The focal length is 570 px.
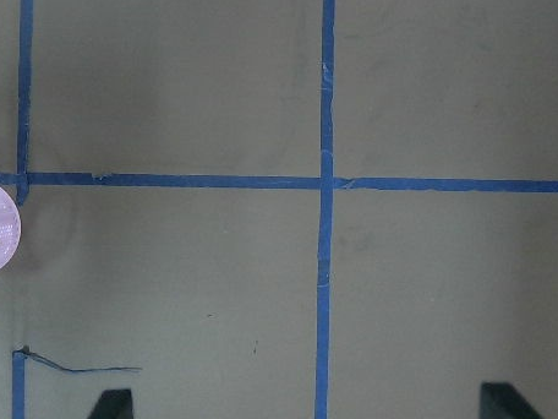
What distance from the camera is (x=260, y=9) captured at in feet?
1.51

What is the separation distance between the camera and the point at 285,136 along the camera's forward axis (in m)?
0.47

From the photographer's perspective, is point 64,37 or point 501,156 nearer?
point 64,37

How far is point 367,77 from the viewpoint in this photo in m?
0.47

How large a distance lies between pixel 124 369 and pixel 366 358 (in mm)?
200

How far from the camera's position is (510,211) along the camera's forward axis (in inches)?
19.02

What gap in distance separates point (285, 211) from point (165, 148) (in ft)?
0.36

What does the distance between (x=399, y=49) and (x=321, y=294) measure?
0.21 metres

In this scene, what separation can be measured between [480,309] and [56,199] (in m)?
0.36

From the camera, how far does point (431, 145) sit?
47.6cm

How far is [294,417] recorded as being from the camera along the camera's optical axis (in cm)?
47.8

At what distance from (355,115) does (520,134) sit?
0.459ft

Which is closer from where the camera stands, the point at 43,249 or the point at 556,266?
the point at 43,249

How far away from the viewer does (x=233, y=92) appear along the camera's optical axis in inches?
18.18

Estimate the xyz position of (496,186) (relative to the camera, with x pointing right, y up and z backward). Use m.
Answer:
(0.181, 0.019, -0.481)

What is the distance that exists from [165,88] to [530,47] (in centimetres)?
30.5

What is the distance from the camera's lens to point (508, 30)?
476mm

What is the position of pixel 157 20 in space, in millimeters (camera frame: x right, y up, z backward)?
(-99, 153, -455)

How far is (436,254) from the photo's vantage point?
0.48m

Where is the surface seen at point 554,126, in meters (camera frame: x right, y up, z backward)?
(0.231, 0.069, -0.483)

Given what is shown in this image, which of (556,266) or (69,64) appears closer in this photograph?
(69,64)
